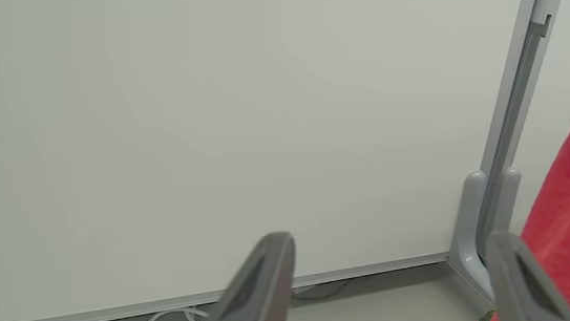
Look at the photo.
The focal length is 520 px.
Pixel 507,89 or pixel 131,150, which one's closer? pixel 131,150
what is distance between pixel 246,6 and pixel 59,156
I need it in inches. roughly 10.7in
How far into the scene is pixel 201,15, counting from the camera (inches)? roughly 24.6in
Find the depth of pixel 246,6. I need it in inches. roughly 24.9in
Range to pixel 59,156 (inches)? roughly 25.7in
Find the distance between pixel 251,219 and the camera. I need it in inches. roughly 29.6in
